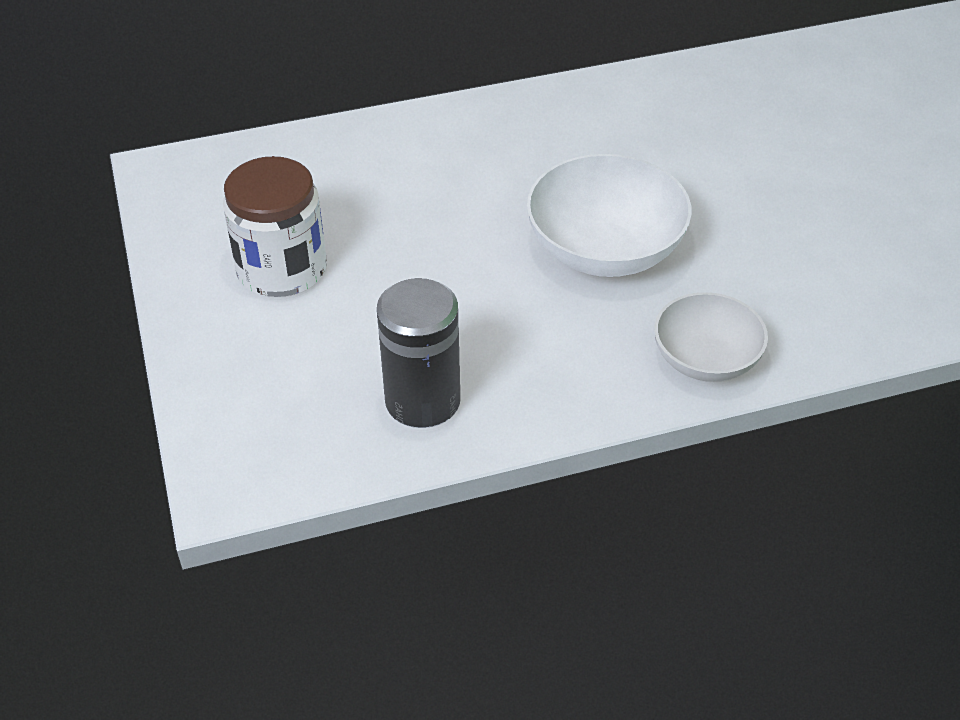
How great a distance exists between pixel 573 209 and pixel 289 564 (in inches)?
30.23

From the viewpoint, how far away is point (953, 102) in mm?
1429

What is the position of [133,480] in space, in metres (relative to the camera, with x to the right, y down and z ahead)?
(-0.511, 0.178, 1.915)

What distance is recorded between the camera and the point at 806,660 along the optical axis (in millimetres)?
1706

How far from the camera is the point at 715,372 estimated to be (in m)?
1.115

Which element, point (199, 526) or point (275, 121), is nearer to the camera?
point (199, 526)

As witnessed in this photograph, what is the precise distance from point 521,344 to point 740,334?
198 mm

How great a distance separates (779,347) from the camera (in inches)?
46.43

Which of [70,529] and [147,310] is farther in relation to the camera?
[70,529]

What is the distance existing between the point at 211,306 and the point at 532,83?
1.543 ft

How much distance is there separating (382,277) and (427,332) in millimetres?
229

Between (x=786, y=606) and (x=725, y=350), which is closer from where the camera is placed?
(x=725, y=350)

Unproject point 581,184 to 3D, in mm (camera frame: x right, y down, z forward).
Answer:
(101, -175, 1295)

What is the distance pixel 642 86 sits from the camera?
1453 mm

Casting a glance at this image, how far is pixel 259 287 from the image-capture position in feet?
3.984

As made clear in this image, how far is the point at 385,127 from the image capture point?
140.5 cm

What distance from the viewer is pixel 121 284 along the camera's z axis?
219.9cm
